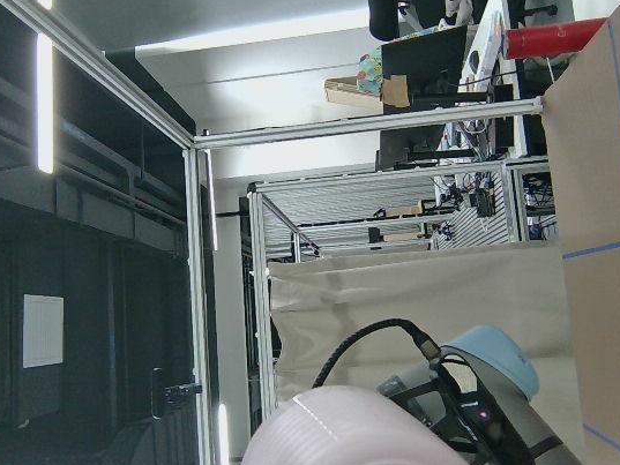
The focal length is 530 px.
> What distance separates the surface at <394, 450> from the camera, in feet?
0.9
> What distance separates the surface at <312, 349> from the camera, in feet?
6.4
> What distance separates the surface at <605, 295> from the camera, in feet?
3.5
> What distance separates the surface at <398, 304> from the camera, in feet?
6.3
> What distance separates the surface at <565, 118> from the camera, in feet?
4.0
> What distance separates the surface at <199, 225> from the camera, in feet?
4.5
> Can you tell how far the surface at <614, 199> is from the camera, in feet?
3.3
